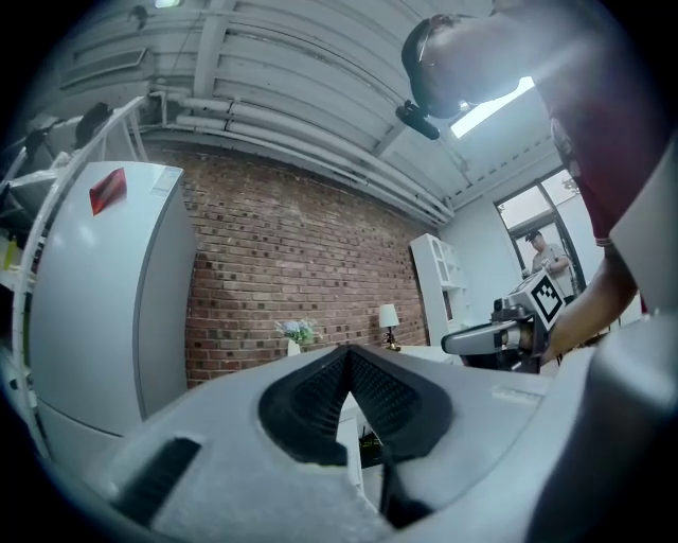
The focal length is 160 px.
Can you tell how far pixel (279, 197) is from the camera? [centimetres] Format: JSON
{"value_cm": 122.0}
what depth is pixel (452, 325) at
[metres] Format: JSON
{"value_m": 1.730}
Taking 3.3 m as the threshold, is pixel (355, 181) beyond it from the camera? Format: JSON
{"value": false}
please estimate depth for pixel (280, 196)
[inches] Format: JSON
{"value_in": 48.4}
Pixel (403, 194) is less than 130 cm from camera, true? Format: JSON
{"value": false}
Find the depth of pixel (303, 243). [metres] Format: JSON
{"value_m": 1.220}
